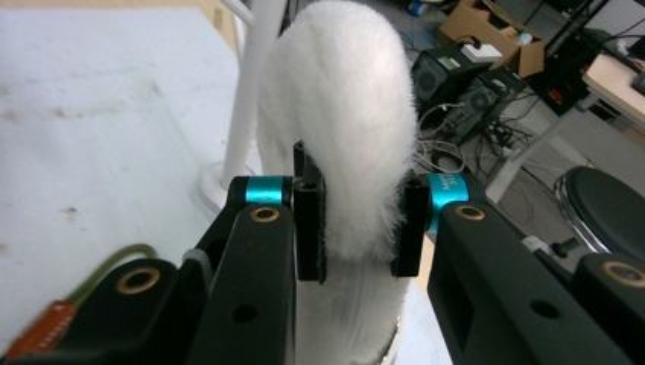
Of point x=458, y=15 and point x=516, y=345, the more remote from the camera is point x=458, y=15.
Of point x=133, y=49 and point x=505, y=79, the more remote from the camera is point x=505, y=79.
Of point x=152, y=268 and point x=482, y=125, the more remote from the camera is point x=482, y=125.
The distance from the camera to point x=600, y=134 is 1.4 meters.
Going straight from point x=600, y=134 to point x=133, y=49 covers 1.7 meters.
